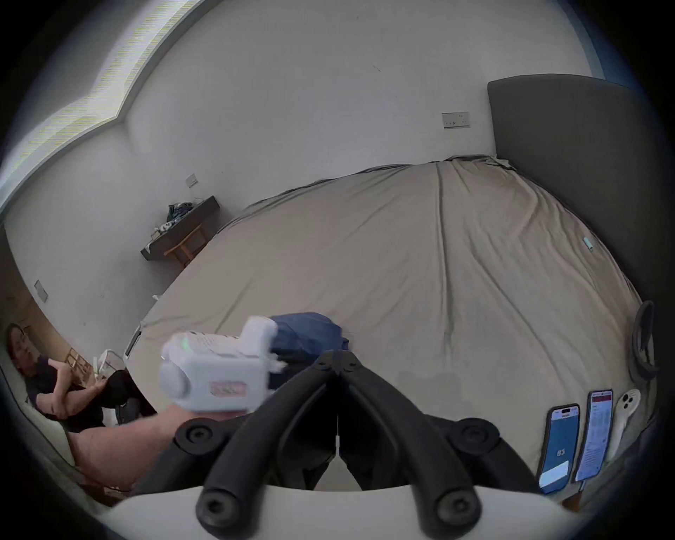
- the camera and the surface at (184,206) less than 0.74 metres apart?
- no
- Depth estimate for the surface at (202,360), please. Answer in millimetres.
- approx. 152 millimetres
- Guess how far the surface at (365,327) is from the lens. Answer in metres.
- approx. 0.380 metres
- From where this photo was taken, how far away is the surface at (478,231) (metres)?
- approx. 0.464 metres
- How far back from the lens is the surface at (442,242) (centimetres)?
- approx. 47.6 centimetres
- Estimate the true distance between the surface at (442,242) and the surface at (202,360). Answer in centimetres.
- approx. 54.3 centimetres
